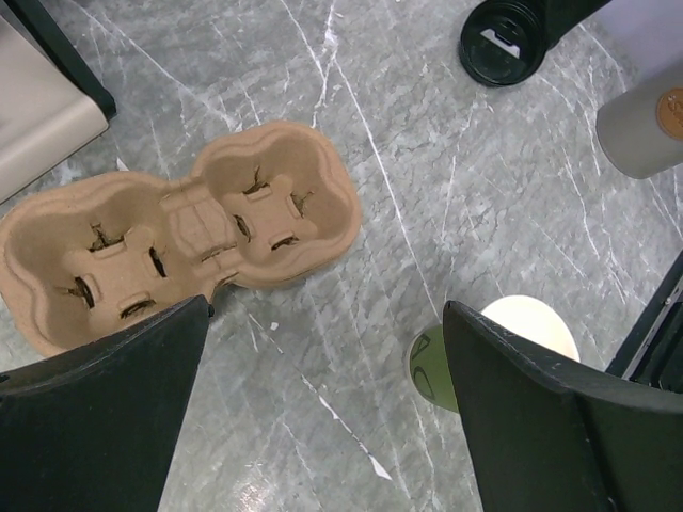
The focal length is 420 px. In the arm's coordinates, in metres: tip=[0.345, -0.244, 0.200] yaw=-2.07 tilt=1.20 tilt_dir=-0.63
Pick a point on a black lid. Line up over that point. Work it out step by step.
Black lid: at (504, 47)
Going straight down, the gripper lands at: (257, 348)
Offset right in the picture ~ 0.236 m
Offset up in the picture ~ 0.325 m
Picture right, in the arm's axes = (cos(yaw), sin(yaw)) = (cos(-2.07), sin(-2.07)) = (-0.479, -0.878)
Picture up, in the arm's axes = (-sin(yaw), cos(yaw)) = (0.878, -0.479)
Move = offset right * picture right + offset up * picture up = 0.236 * (-0.479, -0.878) + 0.325 * (0.878, -0.479) = (0.172, -0.363) m
Goal = tip + move = (0.345, -0.244) + (0.172, -0.363) = (0.517, -0.607) m
Length of the move = sqrt(0.172**2 + (-0.363)**2) = 0.402 m
Lined up already (within 0.02 m)? 0.402 >= 0.02, so no
